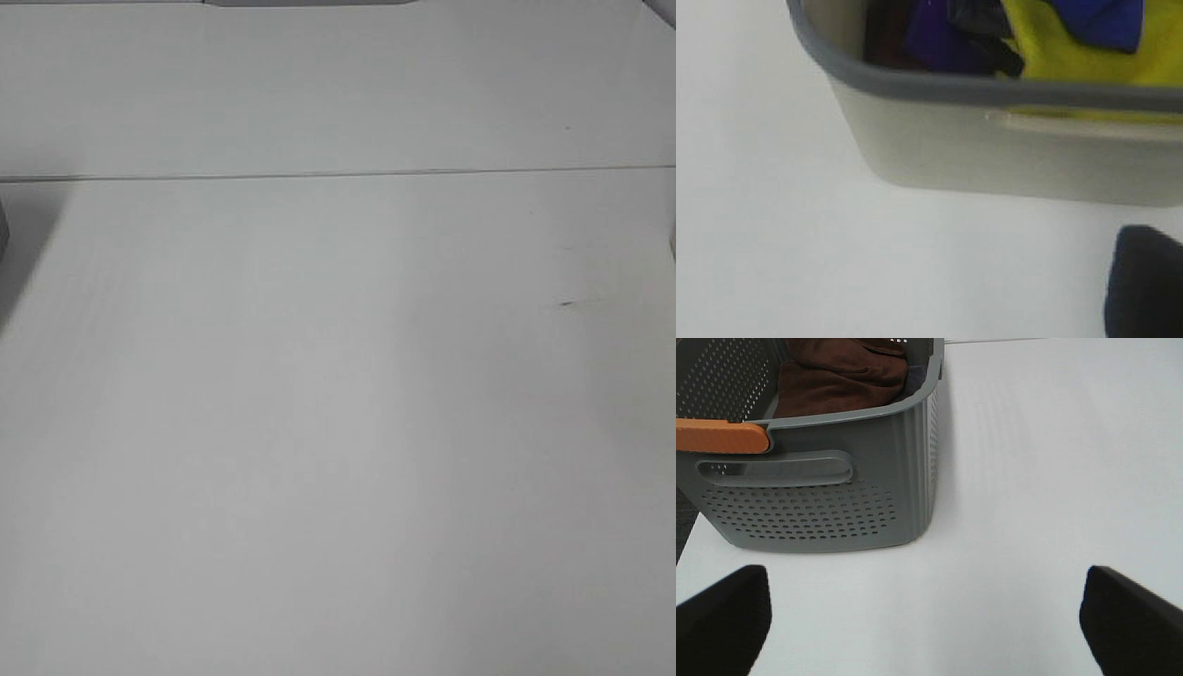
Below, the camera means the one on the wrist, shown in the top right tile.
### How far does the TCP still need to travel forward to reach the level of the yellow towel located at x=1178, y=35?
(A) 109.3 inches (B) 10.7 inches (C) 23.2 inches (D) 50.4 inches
(B)

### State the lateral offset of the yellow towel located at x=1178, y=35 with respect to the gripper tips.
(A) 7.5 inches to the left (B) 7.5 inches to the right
(B)

